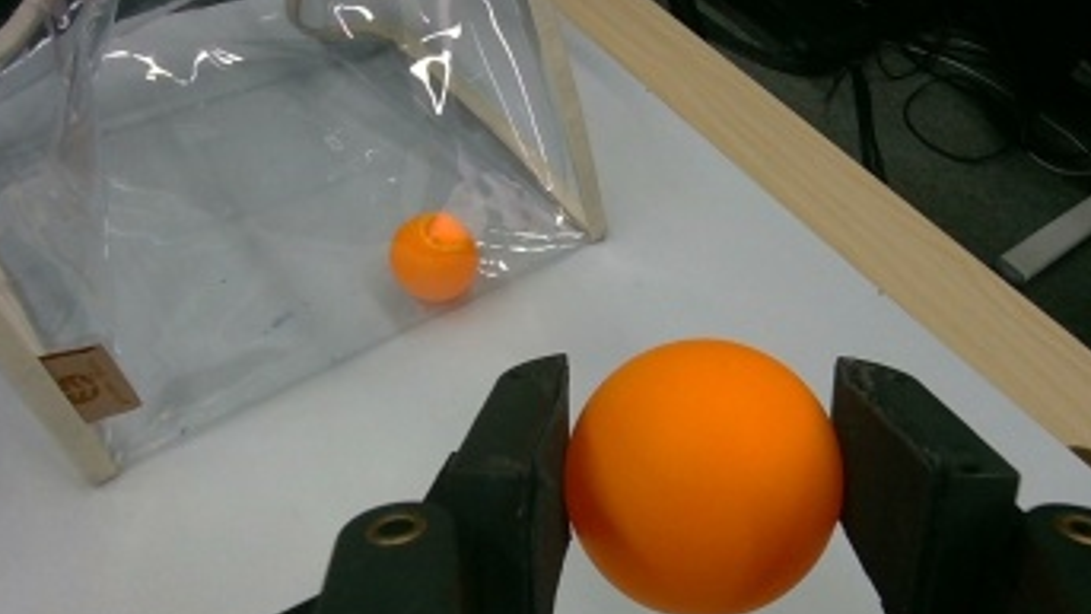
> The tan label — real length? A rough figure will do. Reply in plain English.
I'd put the tan label at 1 in.
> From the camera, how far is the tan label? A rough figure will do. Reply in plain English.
Estimated at 9 in.
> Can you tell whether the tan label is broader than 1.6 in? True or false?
False.
